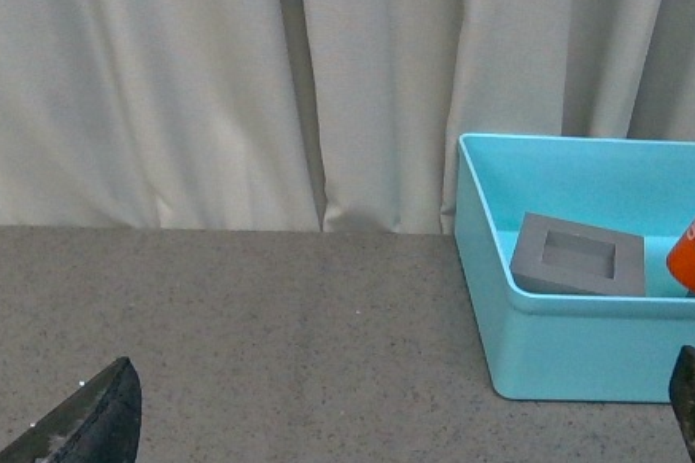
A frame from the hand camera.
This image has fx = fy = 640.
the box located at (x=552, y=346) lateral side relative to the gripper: Right.
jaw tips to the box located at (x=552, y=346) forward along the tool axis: 25 centimeters.
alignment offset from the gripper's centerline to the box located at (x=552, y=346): 13 centimeters to the right, 19 centimeters down.
